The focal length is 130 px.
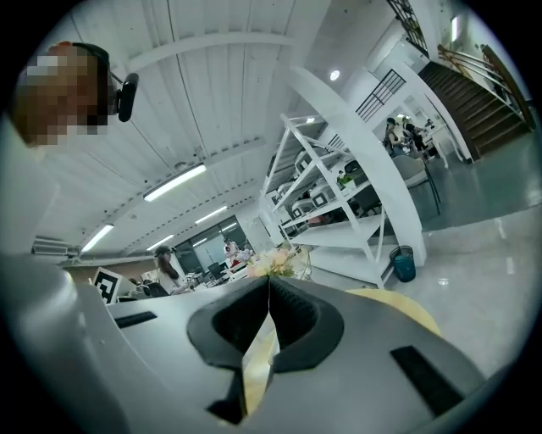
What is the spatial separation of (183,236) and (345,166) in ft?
19.09

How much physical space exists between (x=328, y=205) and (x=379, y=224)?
56.8 centimetres

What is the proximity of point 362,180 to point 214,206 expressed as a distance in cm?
426.9

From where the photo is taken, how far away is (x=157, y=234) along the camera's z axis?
3.62 metres

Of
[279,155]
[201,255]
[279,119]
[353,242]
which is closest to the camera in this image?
[353,242]

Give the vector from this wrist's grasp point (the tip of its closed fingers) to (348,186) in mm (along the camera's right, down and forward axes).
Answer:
(770, -341, 1040)

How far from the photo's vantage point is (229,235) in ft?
16.37

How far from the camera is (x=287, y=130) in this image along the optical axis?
1.12 meters

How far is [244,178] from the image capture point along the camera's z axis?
389.4 cm

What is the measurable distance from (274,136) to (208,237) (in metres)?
4.37

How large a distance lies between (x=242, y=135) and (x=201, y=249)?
4.47 m

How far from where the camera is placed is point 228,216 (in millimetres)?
5081

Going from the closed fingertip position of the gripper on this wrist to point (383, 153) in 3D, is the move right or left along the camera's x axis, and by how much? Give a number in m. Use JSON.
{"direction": "right", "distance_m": 1.048}

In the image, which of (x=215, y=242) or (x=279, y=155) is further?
(x=215, y=242)

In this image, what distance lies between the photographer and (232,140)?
2.17 metres

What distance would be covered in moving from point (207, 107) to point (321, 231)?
8.256 ft

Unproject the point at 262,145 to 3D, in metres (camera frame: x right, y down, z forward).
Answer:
(-0.194, -1.464, 2.498)

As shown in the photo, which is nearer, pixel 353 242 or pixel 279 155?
pixel 353 242

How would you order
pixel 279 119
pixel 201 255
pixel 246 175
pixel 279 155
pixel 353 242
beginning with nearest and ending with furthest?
1. pixel 353 242
2. pixel 279 155
3. pixel 279 119
4. pixel 246 175
5. pixel 201 255

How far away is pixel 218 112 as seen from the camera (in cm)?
147.8

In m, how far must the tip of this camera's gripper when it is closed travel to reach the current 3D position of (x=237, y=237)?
5.17

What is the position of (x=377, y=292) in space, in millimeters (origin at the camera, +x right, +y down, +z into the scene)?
(394, 286, 354)

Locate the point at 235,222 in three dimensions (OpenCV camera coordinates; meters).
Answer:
(-1.478, 0.299, 5.108)

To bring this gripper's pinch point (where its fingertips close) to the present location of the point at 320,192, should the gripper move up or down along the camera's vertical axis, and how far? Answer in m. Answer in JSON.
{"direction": "up", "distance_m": 0.314}

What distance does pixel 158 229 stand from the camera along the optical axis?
343.8 centimetres

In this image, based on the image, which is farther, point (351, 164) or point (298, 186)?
point (351, 164)

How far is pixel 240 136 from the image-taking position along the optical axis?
217.1cm
